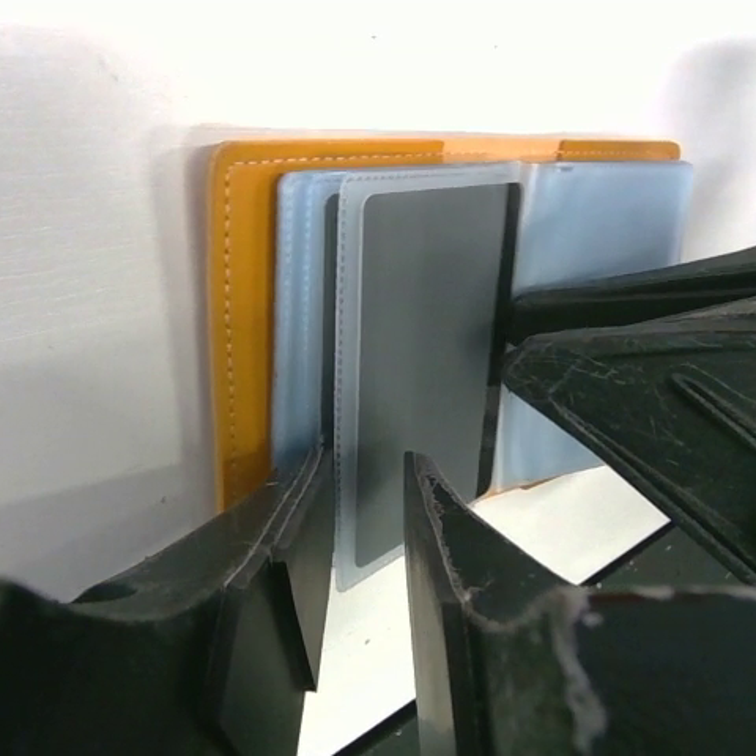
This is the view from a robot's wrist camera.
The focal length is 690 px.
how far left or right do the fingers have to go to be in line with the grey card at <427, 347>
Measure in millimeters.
Looks like 14 millimeters right.

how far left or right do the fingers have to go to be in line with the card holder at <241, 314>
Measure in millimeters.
Looks like 23 millimeters left.

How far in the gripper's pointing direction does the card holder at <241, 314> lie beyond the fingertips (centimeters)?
1.0 centimeters or so.

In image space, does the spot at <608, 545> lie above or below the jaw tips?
The spot at <608, 545> appears below the jaw tips in the image.

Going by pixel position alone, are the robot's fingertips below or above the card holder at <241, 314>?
The robot's fingertips appear below the card holder at <241, 314> in the image.

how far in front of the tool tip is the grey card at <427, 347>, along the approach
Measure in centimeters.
I'd say 2.6 centimeters.

